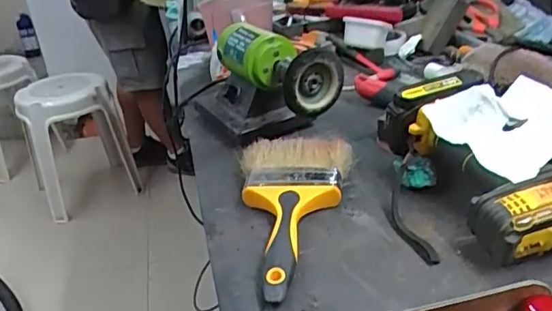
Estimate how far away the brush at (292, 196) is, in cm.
51.3
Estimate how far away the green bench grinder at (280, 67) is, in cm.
66.3
